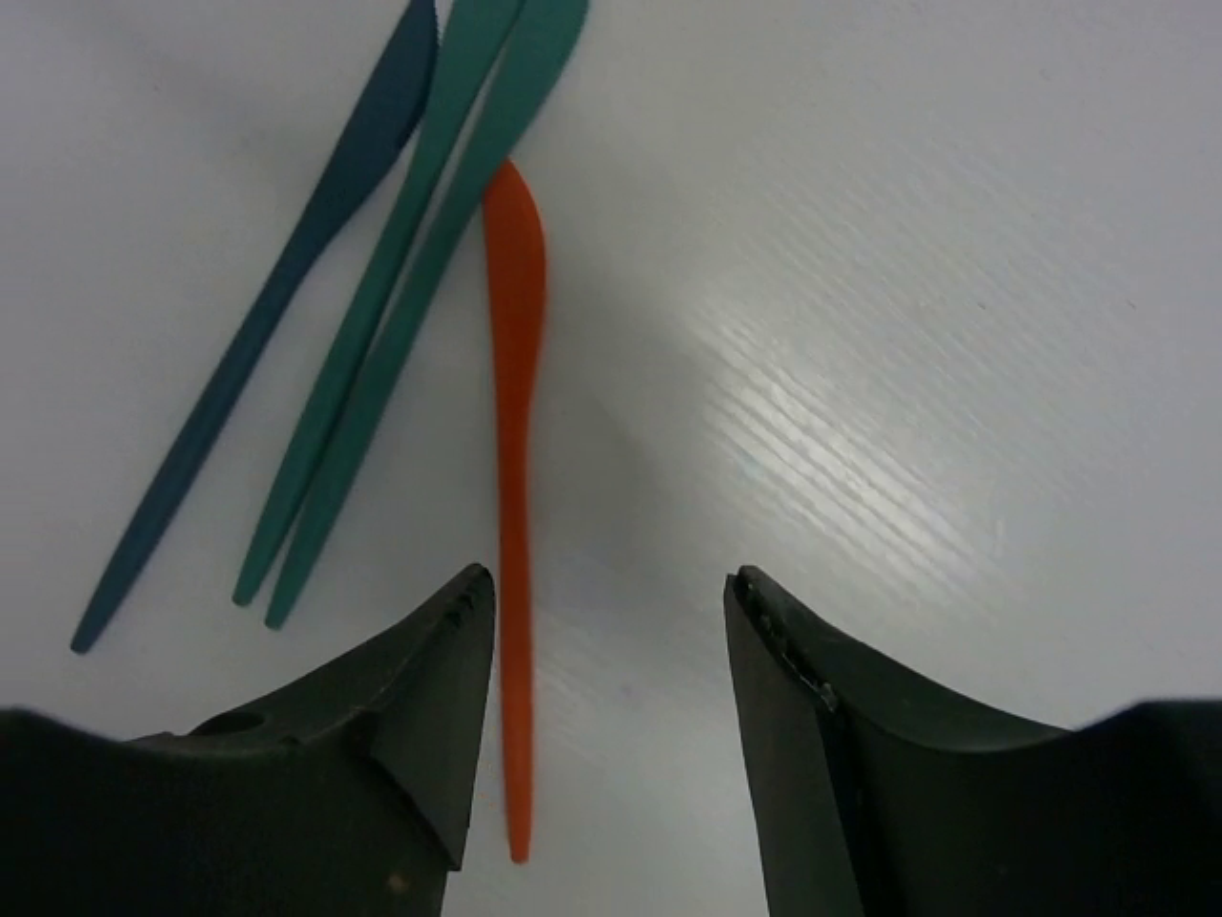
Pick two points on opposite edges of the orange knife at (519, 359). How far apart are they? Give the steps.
Physical size ≈ 14.0 cm
Edge pixels: (512, 163), (532, 722)
Apparent size = √((532 − 512)² + (722 − 163)²) = 559 px
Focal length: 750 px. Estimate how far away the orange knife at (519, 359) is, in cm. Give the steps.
Distance from the camera = focal length × physical size / apparent size = 750 × 14.0 / 559 = 18.8 cm
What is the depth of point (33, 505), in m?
0.187
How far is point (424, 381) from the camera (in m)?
0.181
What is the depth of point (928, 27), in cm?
16.6
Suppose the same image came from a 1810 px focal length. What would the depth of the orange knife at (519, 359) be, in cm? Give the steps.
Distance from the camera = focal length × physical size / apparent size = 1810 × 14.0 / 559 = 45.3 cm
